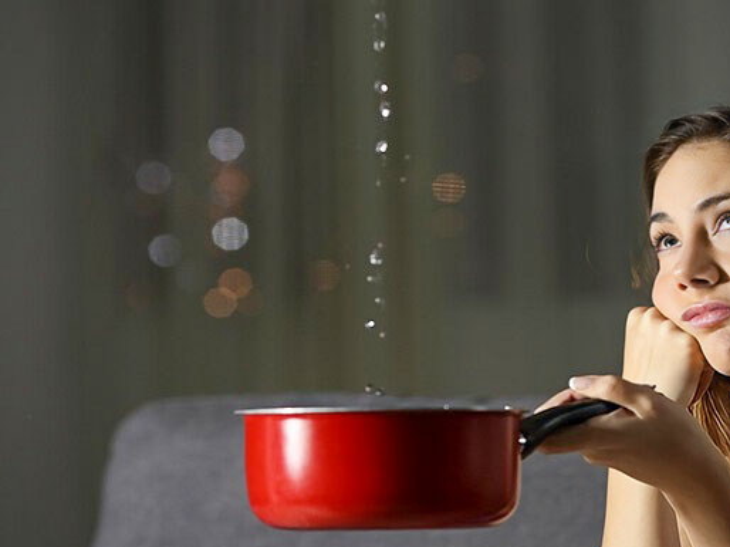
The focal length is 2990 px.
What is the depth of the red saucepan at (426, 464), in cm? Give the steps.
Endpoints: (236, 414), (618, 407)
True size ≈ 21.3 cm
Size in the image = sqrt((618 - 236)^2 + (414 - 407)^2) = 382 px
Depth = focal length * true size / size in the image = 2990 * 21.3 / 382 = 166.7 cm
